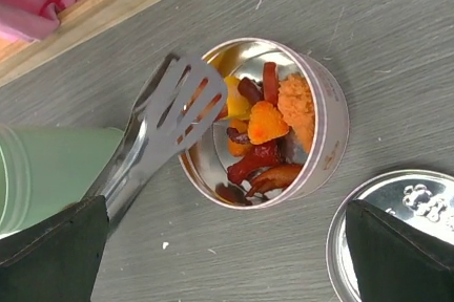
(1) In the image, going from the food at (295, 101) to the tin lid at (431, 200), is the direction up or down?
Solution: Down.
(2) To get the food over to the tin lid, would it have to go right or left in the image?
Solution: Right.
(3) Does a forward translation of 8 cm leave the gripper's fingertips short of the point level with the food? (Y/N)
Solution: Y.
